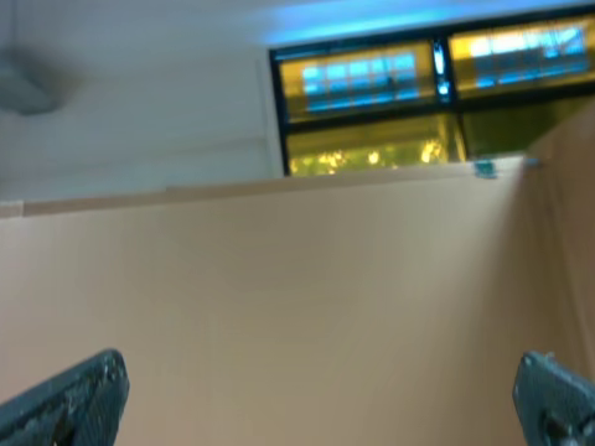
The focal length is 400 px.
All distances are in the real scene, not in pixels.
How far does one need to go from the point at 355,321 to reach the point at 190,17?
89.54 inches

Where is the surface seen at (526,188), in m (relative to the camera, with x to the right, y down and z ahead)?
(0.497, -0.074, 0.840)

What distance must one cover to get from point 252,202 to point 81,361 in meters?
0.455

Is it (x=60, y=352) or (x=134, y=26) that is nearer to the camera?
(x=60, y=352)

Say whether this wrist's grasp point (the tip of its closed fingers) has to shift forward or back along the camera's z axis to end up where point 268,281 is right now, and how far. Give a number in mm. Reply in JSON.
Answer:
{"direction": "forward", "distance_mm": 726}

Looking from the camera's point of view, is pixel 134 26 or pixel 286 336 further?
pixel 134 26

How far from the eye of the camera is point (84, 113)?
2.819 m

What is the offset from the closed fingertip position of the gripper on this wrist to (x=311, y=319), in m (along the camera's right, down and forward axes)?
(0.024, 0.158, 0.712)

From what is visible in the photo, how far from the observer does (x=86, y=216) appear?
0.853 metres

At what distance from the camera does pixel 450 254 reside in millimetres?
820

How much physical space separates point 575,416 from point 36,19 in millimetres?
3014

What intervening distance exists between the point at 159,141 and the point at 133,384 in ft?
7.256

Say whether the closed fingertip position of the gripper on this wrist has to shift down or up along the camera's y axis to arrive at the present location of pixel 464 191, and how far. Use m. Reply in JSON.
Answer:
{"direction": "up", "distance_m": 0.102}

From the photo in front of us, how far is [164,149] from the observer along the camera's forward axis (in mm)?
2734

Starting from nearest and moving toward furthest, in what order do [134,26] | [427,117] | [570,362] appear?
[570,362] < [134,26] < [427,117]

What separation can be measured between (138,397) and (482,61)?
107.49 inches

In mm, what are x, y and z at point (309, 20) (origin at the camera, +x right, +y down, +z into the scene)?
(76, -1262, 2490)

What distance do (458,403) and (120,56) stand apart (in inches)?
109.96

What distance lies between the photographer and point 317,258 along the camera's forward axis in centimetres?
82.5

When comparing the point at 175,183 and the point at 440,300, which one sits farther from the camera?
the point at 175,183

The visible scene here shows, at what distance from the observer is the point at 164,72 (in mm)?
2815

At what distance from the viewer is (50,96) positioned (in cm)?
275.8

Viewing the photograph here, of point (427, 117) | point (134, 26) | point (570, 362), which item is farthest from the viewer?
point (427, 117)

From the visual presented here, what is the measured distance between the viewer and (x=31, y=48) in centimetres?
256.1

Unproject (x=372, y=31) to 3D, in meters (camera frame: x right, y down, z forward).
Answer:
(0.501, -1.273, 2.633)

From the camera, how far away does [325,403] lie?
2.562 feet

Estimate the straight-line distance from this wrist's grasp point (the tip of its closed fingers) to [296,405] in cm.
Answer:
75.8
